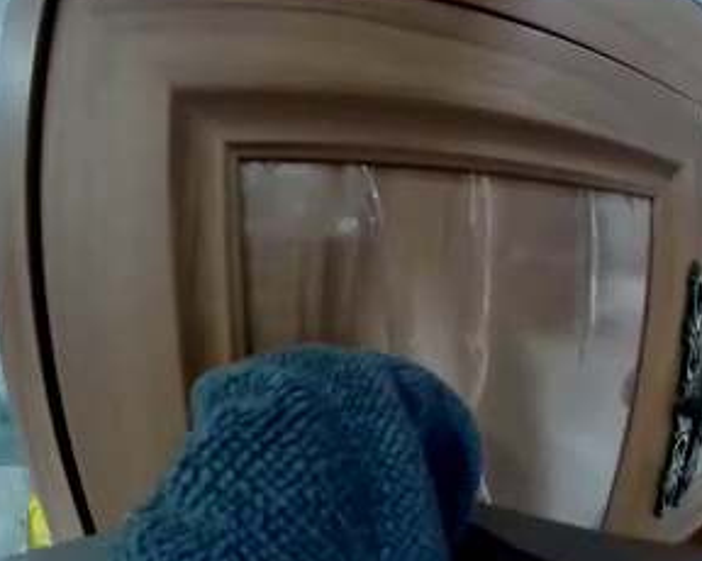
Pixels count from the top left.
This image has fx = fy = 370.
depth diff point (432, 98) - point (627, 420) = -0.047 m
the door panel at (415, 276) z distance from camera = 0.111 m
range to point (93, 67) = 0.075 m
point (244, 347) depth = 0.097 m
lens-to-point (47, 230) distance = 0.075 m
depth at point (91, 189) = 0.078 m
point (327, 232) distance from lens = 0.103 m
